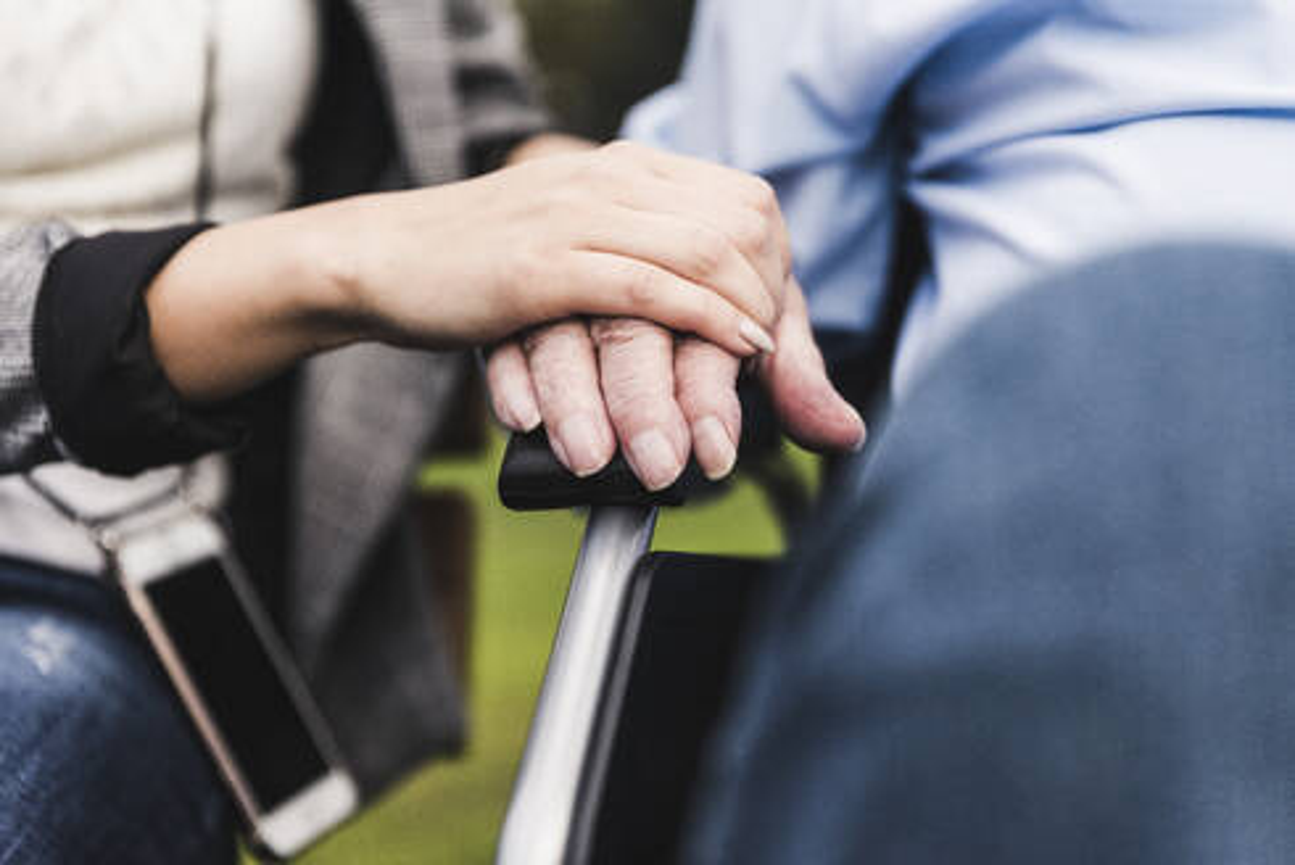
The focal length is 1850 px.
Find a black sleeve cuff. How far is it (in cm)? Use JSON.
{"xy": [117, 359], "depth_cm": 62.3}
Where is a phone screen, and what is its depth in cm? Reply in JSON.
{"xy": [238, 681], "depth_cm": 74.4}
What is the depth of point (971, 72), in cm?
68.9
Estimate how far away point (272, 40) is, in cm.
83.3
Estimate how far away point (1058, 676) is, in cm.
47.4
